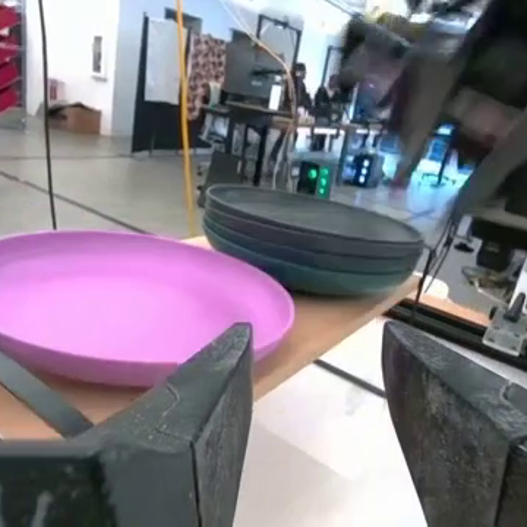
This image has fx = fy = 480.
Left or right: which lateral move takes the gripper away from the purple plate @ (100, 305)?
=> right
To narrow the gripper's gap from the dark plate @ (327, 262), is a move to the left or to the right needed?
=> right
